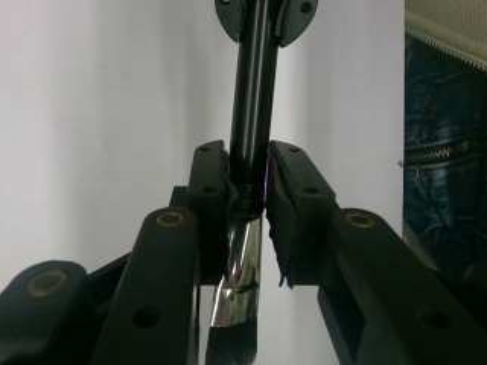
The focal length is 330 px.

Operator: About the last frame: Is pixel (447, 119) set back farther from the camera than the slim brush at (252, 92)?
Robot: Yes.
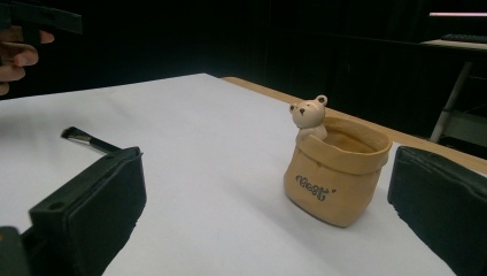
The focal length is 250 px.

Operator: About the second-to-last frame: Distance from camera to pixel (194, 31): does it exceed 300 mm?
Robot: No.
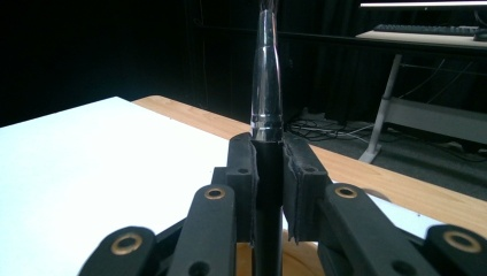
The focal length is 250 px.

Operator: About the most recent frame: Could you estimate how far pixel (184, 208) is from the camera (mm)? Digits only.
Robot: 266
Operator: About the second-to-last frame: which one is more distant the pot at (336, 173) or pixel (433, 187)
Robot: pot at (336, 173)
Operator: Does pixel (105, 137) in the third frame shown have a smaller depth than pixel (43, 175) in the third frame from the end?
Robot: No.
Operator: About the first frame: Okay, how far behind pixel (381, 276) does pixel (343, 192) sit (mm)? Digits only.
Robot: 125
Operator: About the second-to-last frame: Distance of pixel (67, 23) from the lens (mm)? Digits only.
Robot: 334
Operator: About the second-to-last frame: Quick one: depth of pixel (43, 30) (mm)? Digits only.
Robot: 361
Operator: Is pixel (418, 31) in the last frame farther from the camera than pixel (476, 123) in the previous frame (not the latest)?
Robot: No.
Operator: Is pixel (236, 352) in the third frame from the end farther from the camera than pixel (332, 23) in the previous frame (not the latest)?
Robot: No.
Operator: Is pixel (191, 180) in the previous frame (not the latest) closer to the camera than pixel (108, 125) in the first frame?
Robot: No.
